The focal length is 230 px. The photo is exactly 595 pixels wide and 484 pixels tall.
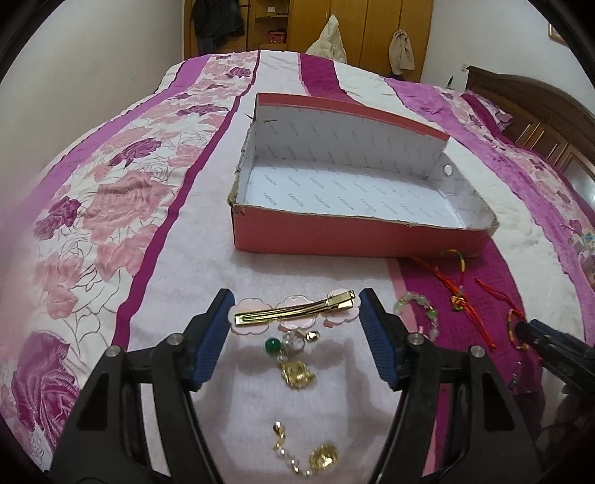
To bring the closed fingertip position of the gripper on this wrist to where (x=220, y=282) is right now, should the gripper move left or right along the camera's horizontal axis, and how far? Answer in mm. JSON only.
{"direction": "left", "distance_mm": 53}

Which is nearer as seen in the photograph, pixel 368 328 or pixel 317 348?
pixel 368 328

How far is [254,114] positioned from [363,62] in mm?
2532

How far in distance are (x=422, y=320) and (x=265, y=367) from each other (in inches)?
4.72

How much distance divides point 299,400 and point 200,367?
76 millimetres

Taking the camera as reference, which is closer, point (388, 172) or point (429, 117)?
point (388, 172)

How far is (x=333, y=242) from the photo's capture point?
0.171m

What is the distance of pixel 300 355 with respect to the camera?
0.127 meters

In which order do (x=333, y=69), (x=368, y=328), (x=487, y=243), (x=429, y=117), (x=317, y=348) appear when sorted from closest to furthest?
(x=368, y=328) < (x=317, y=348) < (x=487, y=243) < (x=429, y=117) < (x=333, y=69)

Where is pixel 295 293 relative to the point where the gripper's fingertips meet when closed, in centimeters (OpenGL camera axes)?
(0.1, -0.5, -2.7)

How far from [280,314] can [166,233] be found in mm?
145

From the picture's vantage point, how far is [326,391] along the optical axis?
11.2 cm

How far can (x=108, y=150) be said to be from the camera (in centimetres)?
28.7

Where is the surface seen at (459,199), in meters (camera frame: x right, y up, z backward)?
(0.226, 0.052, -0.250)

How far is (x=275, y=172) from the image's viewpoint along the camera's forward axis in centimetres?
26.0

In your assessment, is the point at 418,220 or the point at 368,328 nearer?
the point at 368,328

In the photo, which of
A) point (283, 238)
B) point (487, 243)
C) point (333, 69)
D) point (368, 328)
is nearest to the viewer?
point (368, 328)

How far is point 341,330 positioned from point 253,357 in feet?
0.197

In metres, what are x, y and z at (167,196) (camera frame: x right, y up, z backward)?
(-0.136, 0.044, -0.217)

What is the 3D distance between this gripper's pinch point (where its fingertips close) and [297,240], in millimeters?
50

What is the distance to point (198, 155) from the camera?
0.268 m

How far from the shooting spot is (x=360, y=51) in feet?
5.821

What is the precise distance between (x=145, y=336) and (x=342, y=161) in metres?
0.296

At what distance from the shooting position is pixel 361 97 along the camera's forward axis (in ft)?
2.548

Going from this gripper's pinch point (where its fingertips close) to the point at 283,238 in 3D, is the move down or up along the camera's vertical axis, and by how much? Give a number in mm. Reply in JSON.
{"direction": "up", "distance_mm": 34}

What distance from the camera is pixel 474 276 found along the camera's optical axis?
0.595 feet

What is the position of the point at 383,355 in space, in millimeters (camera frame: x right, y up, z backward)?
(32, -43, -70)
